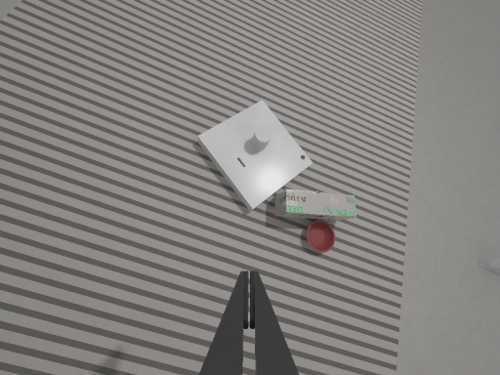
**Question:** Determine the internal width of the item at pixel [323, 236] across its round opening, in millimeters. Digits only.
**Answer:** 60

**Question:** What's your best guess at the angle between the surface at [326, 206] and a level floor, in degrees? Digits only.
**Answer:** 0

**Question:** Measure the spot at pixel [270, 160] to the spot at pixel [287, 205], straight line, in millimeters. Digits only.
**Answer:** 112

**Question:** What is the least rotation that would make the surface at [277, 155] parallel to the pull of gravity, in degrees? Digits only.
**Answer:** 90

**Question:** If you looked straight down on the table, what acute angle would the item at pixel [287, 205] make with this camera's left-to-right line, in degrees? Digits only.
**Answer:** 2

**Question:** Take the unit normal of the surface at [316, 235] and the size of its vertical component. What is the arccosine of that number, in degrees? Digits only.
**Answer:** 0

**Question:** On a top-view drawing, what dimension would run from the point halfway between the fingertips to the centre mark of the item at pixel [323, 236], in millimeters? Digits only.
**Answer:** 216

